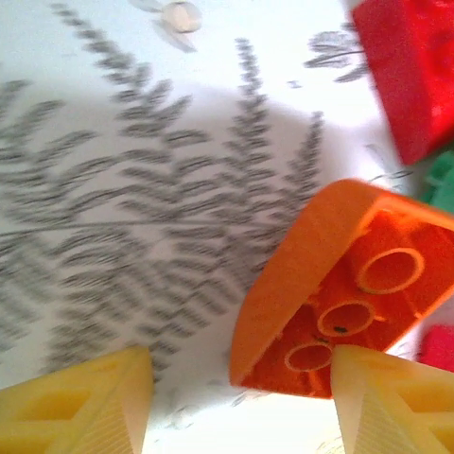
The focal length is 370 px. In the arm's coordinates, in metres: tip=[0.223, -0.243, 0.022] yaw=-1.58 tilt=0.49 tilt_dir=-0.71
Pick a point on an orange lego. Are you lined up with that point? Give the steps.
Orange lego: at (345, 284)
Going straight down, the gripper lands at: (242, 362)
Offset right in the picture ≈ 0.019 m
Offset up in the picture ≈ 0.022 m
Picture right, in the arm's axes = (cos(yaw), sin(yaw)) = (cos(-1.58), sin(-1.58)) = (-0.009, -1.000)
Picture up, in the arm's axes = (-sin(yaw), cos(yaw)) = (1.000, -0.009)
Move = offset right * picture right + offset up * picture up = 0.019 * (-0.009, -1.000) + 0.022 * (1.000, -0.009) = (0.022, -0.019) m
Target = tip + move = (0.223, -0.243) + (0.022, -0.019) = (0.245, -0.262) m
Length of the move = sqrt(0.022^2 + (-0.019)^2) = 0.029 m
Lined up (within 0.02 m)? 0.029 >= 0.02, so no
